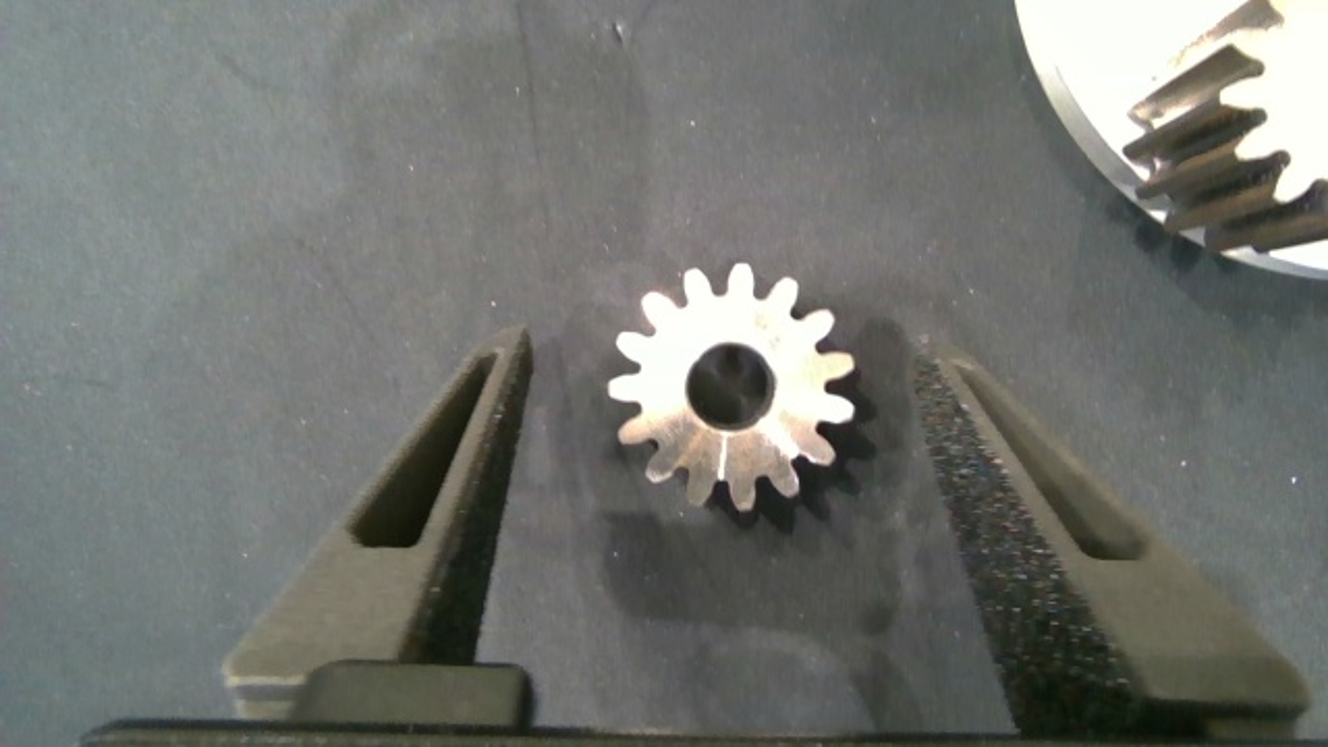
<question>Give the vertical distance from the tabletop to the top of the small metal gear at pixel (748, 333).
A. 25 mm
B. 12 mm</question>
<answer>A</answer>
